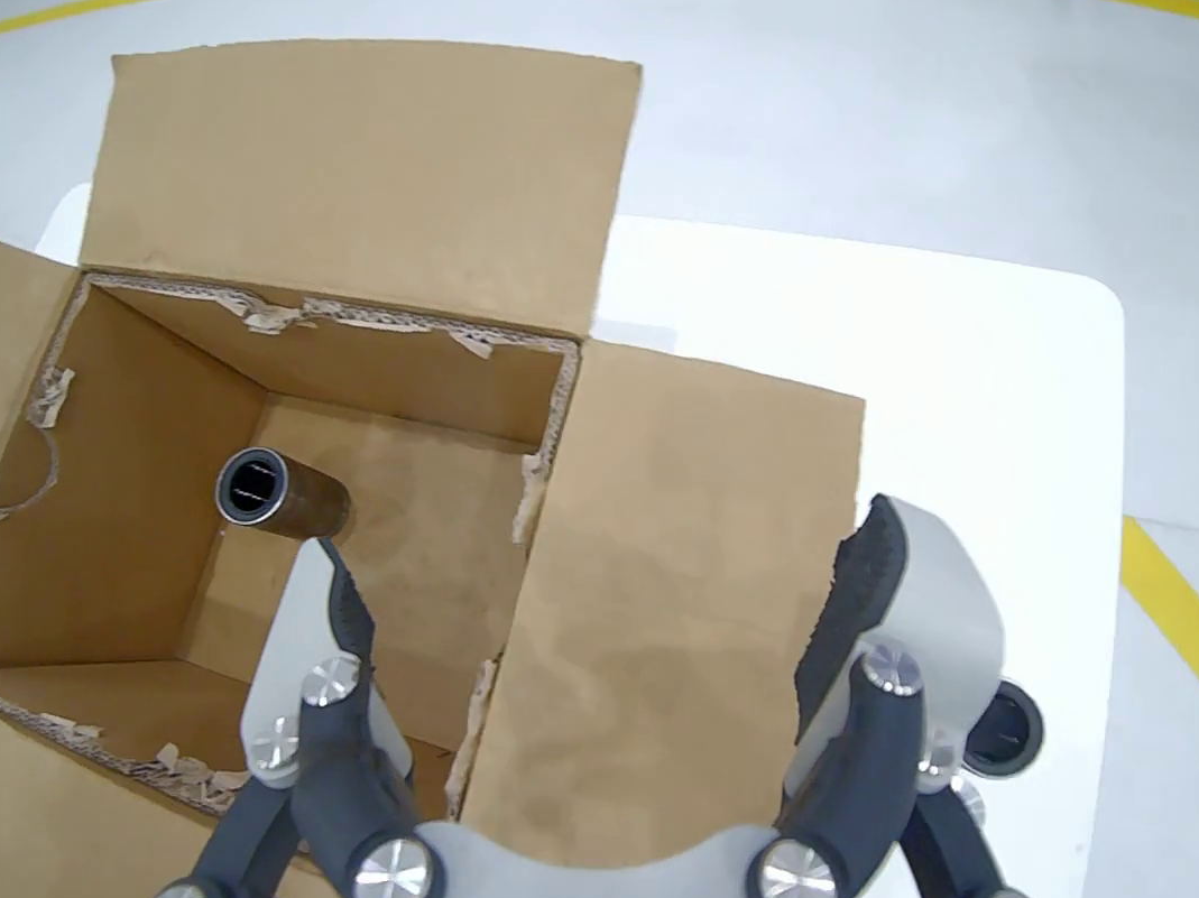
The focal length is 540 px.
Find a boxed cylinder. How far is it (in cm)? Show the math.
Pixel: (278, 500)
Edges: (274, 533), (293, 460)
Size in pixels = sqrt((293 - 274)**2 + (533 - 460)**2) = 75 px
Actual size ~ 4.8 cm
Distance = focal length * actual size / size in pixels = 540 * 4.8 / 75 = 34.6 cm
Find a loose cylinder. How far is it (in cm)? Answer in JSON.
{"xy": [1007, 737], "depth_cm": 26.5}
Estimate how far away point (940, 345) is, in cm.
37.3
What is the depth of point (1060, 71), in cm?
115.4
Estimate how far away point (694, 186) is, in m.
1.190
